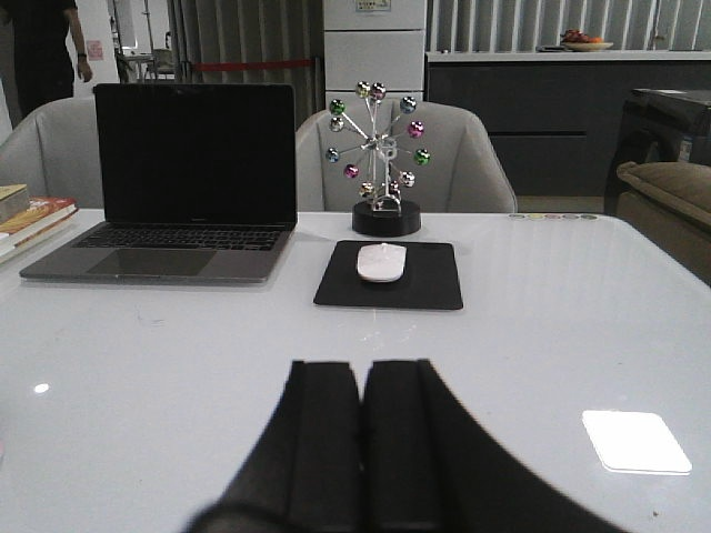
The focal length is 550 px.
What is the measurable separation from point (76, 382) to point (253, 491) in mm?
454

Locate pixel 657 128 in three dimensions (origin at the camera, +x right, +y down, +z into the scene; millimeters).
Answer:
(1031, -424, 1866)

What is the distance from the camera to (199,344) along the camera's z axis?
0.52m

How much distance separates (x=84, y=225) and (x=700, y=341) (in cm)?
82.7

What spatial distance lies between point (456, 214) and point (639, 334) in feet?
1.32

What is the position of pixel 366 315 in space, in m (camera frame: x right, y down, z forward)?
(0.015, 0.065, 0.572)

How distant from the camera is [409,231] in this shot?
81.2cm

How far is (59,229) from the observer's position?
0.83 meters

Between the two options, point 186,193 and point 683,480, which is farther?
point 186,193

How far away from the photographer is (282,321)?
1.848 ft

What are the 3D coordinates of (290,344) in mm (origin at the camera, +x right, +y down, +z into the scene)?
(-59, 87, 521)

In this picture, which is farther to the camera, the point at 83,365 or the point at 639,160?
the point at 639,160

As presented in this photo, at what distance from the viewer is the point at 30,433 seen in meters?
0.41

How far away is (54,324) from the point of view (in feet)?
1.85

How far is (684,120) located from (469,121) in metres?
1.05

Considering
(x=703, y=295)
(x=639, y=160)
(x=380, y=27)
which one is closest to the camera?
(x=703, y=295)

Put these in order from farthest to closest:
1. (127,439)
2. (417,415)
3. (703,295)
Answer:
(703,295) > (127,439) > (417,415)

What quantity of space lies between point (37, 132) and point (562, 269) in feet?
3.61

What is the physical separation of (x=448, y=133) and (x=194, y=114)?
0.47 metres

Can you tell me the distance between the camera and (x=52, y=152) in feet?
3.93

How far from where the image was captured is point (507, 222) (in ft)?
2.80

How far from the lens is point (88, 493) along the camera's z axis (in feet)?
1.16

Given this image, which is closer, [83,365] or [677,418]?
[677,418]
